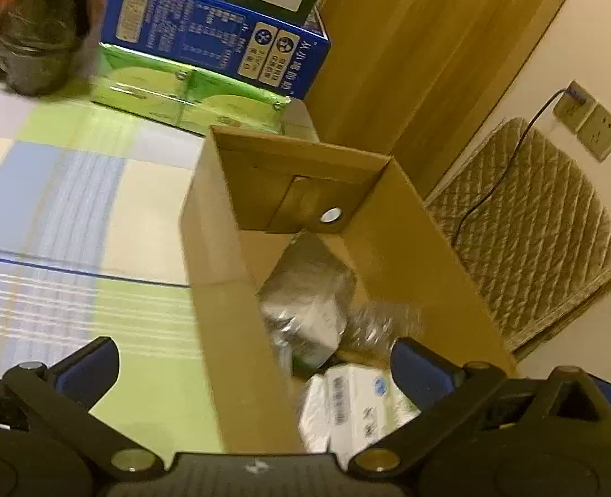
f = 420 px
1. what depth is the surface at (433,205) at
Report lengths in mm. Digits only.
935
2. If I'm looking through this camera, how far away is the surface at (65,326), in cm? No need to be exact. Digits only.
30
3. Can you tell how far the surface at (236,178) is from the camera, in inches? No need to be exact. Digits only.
16
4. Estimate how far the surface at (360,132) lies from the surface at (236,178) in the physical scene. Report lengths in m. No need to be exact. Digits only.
0.53
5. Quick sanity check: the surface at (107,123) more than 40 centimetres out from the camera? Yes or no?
yes
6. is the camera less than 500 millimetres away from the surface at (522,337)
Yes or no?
no
